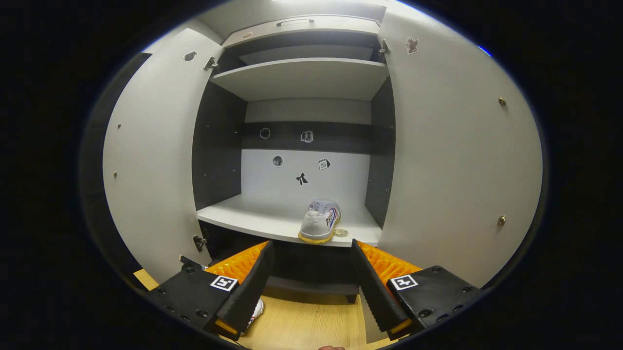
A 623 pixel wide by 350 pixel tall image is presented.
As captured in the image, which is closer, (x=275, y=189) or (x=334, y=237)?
(x=334, y=237)

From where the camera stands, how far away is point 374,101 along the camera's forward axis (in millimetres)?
437

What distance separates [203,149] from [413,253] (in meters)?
0.530

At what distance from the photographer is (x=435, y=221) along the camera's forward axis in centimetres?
13.4

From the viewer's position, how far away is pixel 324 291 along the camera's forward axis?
303 millimetres

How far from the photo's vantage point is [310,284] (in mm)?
332

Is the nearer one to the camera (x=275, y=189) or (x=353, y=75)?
(x=353, y=75)

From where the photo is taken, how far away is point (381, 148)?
0.385m

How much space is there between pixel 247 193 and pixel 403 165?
55.4 cm

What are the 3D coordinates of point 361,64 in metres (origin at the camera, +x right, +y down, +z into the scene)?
(0.113, -0.299, 0.253)

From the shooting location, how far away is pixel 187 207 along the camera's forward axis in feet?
0.954

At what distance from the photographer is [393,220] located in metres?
0.242

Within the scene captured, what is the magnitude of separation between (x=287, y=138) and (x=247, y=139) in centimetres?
16.8

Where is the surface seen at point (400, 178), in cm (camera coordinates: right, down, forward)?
(14.9, 0.0, 23.5)

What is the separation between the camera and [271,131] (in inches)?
21.02

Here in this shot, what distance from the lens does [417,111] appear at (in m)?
0.174

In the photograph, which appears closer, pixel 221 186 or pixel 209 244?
pixel 209 244

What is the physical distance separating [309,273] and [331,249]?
0.535 ft

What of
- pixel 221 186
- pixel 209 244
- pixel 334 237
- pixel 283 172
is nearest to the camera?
pixel 334 237

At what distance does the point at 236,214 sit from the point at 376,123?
19.97 inches

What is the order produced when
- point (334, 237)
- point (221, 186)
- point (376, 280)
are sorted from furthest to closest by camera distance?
1. point (221, 186)
2. point (334, 237)
3. point (376, 280)

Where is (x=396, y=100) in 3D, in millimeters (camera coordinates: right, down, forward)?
(161, -172, 233)

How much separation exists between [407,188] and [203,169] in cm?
48.4
